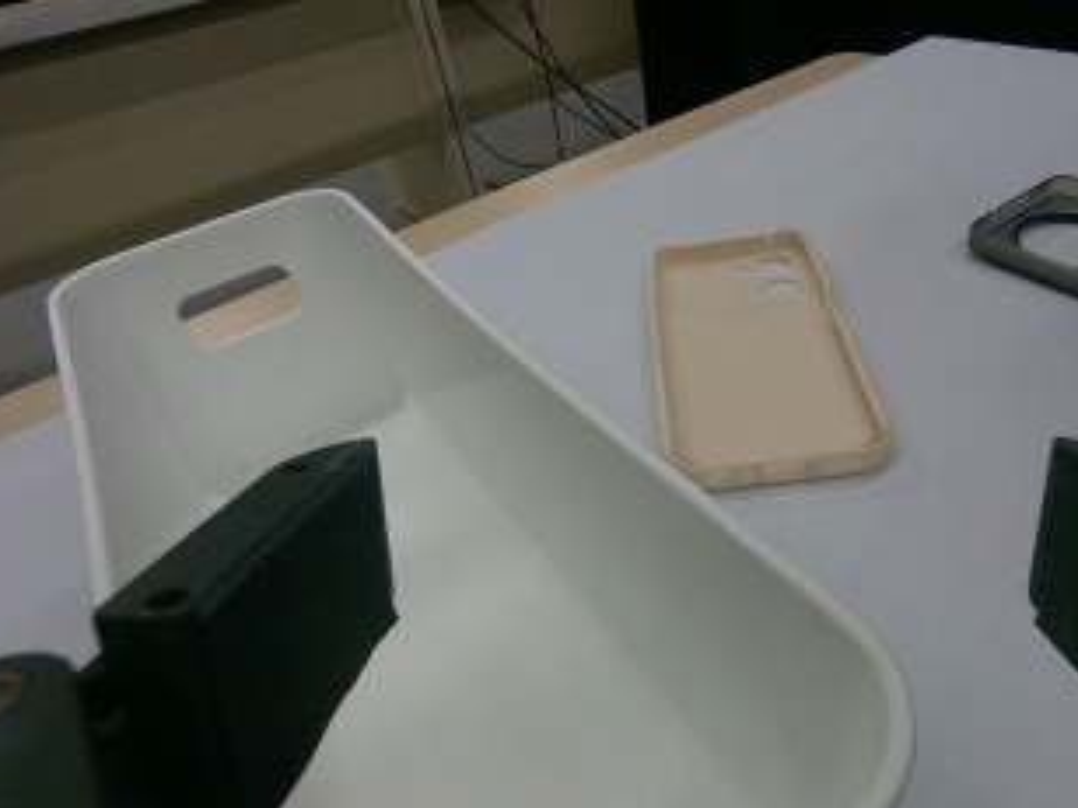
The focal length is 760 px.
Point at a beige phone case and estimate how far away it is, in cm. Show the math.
Location: (768, 400)
Edges: (657, 372), (852, 348)
Apparent size = √((852 − 657)² + (372 − 348)²) = 196 px
Actual size ≈ 8.4 cm
Distance from the camera = focal length × actual size ÷ apparent size = 760 × 8.4 ÷ 196 = 32.6 cm
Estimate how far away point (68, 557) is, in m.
0.285
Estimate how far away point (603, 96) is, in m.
1.830
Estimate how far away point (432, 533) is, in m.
0.268
